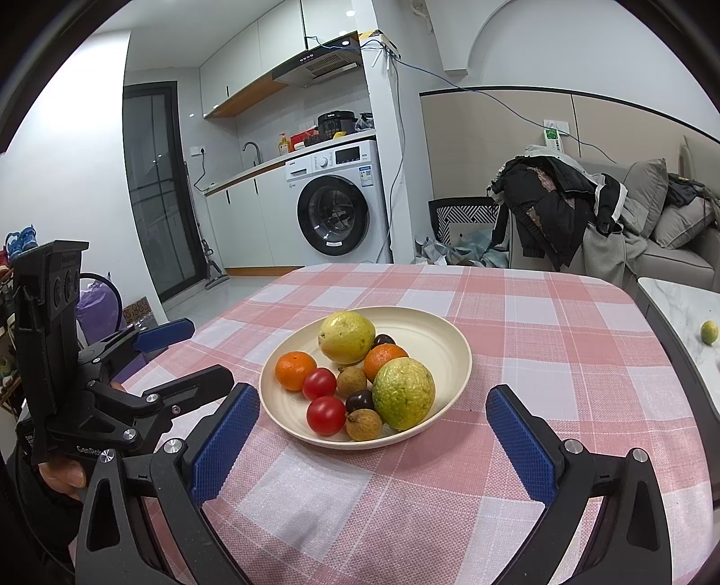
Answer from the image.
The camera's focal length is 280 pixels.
### Report the depth value at the cream plate located at (450, 342).
a. 653 mm b. 265 mm c. 416 mm d. 169 mm
b

### For this image, determine the depth of the point at (307, 148).
a. 1429 mm b. 2022 mm c. 2862 mm
a

### What depth does the camera see the point at (401, 418) at?
a. 72 mm b. 289 mm c. 114 mm d. 182 mm
d

### How far does the point at (366, 520) lie from the point of view of this shot?
a. 85 mm b. 137 mm
b

### From this vantage point, how far off is the point at (477, 239)?
a. 2732 mm b. 1710 mm
b

### Can you tell me which is farther away, the point at (380, 136) or the point at (334, 285)?
a. the point at (334, 285) b. the point at (380, 136)
b

